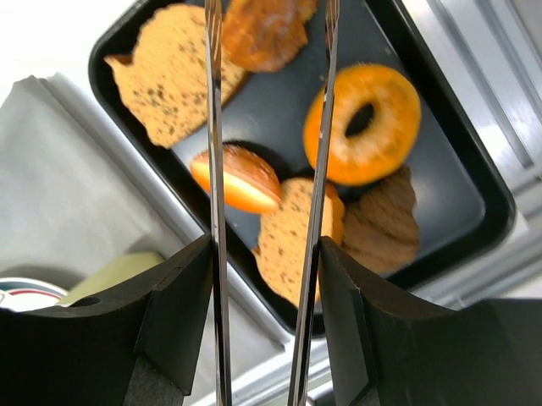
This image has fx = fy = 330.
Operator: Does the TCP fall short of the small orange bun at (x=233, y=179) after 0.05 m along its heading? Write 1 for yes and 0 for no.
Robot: 1
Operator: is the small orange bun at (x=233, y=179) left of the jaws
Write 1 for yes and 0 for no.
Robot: 1
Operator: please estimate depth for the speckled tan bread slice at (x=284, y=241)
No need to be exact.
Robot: 0.30 m
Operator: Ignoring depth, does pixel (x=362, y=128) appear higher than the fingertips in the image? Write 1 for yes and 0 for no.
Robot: 1
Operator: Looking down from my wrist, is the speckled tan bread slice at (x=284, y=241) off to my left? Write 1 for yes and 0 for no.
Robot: 0
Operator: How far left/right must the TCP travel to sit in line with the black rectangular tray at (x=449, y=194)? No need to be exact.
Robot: right: 0.16 m
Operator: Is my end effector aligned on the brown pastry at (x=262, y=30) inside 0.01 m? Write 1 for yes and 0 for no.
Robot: 0
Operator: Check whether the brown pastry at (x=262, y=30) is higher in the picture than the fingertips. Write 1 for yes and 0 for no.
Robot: 1
